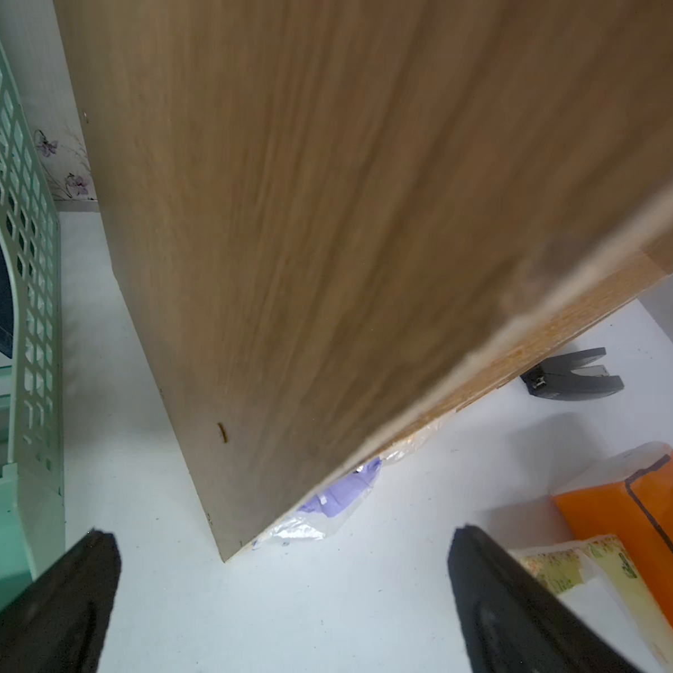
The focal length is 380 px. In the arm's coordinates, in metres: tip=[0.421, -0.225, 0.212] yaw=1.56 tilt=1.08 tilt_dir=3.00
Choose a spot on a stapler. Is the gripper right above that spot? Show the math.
Stapler: pixel (571, 378)
Where the gripper would land: (221, 585)
Gap right in the picture ≈ 0.349 m
Gap up in the picture ≈ 0.173 m
Picture right, in the arm's axes = (cos(yaw), sin(yaw)) = (cos(1.56), sin(1.56)) = (0.011, 1.000)
Picture up, in the arm's axes = (-sin(yaw), cos(yaw)) = (-1.000, 0.011)
Move = gap right * picture right + gap up * picture up = 0.349 * (0.011, 1.000) + 0.173 * (-1.000, 0.011) = (-0.169, 0.351) m
Target = tip + move = (0.421, -0.225) + (-0.169, 0.351) = (0.252, 0.126) m
Distance to move = sqrt((-0.169)^2 + 0.351^2) = 0.390 m
Lined up (within 0.02 m)? 0.390 >= 0.02, so no
